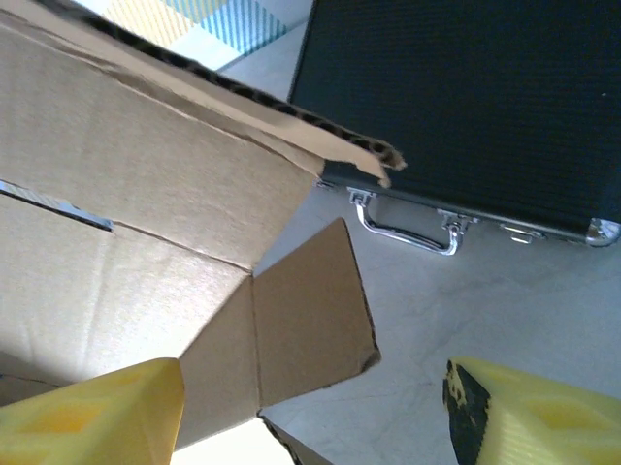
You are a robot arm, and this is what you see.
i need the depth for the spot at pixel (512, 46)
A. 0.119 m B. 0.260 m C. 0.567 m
B
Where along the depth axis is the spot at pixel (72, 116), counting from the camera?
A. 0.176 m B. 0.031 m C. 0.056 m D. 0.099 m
D
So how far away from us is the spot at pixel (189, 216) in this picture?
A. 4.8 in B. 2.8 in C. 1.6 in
A
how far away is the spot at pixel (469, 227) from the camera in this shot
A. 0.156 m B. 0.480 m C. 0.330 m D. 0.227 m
C
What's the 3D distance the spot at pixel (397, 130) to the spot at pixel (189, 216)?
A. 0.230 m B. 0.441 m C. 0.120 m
A
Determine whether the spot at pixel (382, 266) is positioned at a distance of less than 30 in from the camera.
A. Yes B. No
A
